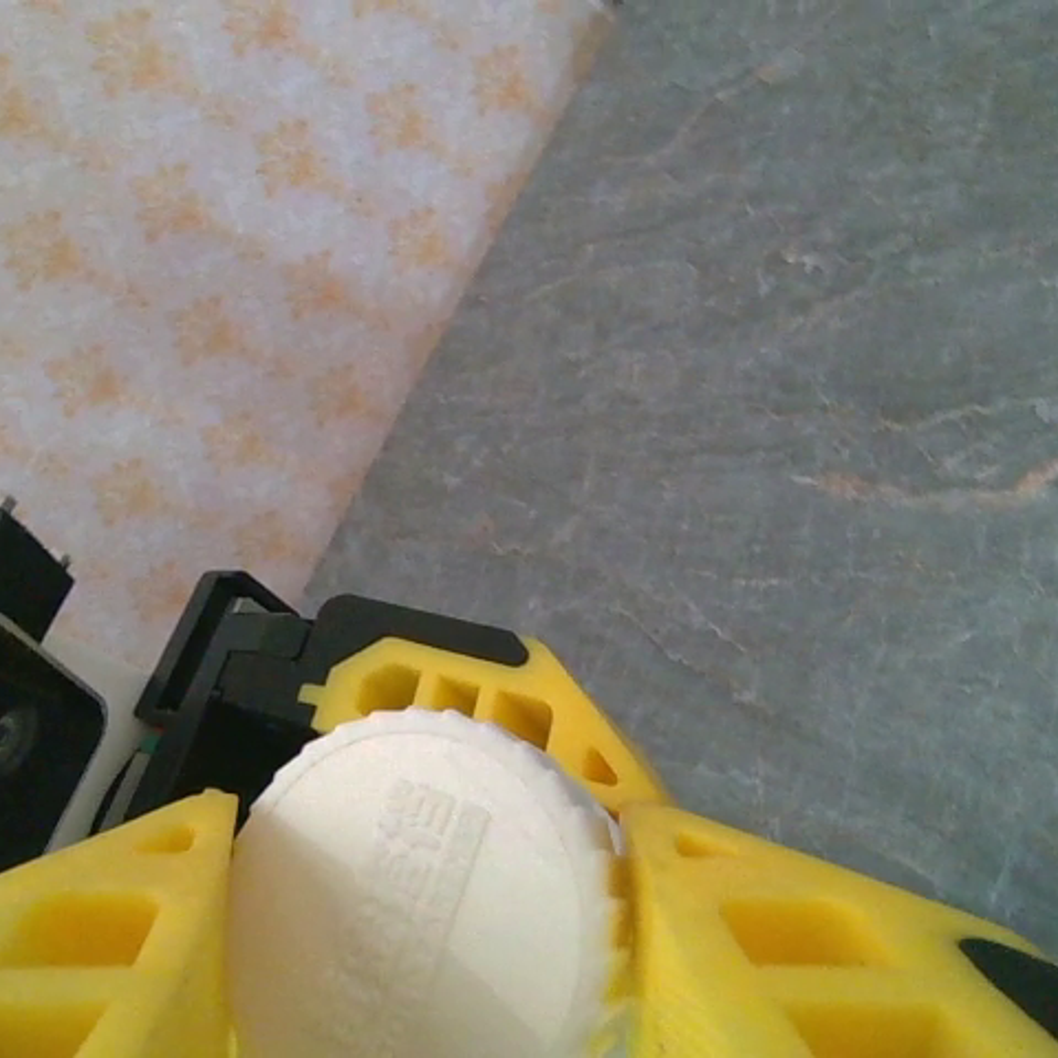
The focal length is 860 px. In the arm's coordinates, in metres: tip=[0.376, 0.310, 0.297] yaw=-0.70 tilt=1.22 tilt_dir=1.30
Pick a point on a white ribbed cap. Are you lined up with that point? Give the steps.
White ribbed cap: pixel (424, 909)
Going straight down, the gripper lands at: (444, 845)
Gap right in the image ≈ 0.008 m, ignoring height (the point only appears left of the landing spot because of the viewpoint)
Gap up in the image ≈ -0.008 m
Image right, in the arm's axes = (cos(yaw), sin(yaw)) = (cos(-0.70), sin(-0.70)) = (0.765, -0.644)
Image up, in the arm's axes = (-sin(yaw), cos(yaw)) = (0.644, 0.765)
Move = gap right × image right + gap up × image up = 0.008 × (0.765, -0.644) + (-0.008) × (0.644, 0.765) = (0.001, -0.011) m
New position = tip + move = (0.376, 0.310) + (0.001, -0.011) = (0.377, 0.299) m
Length of the move = √(0.001² + (-0.011)²) = 0.011 m
Lined up (within 0.02 m)? 0.011 < 0.02, so yes
